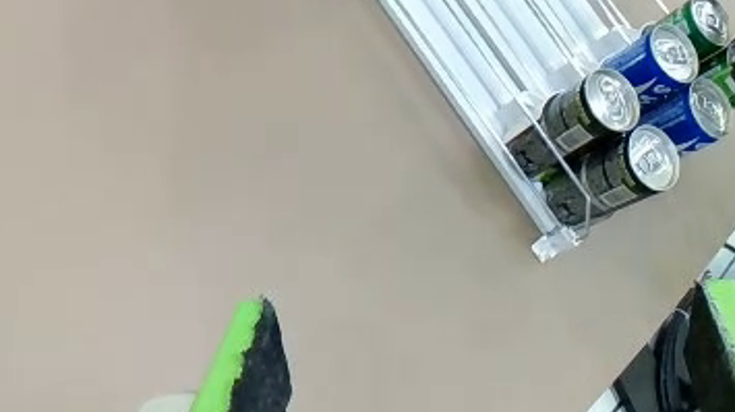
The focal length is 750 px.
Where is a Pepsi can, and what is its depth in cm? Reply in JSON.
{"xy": [694, 116], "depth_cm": 56.5}
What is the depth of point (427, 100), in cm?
62.7
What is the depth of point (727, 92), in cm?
60.1
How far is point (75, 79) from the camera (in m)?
0.495
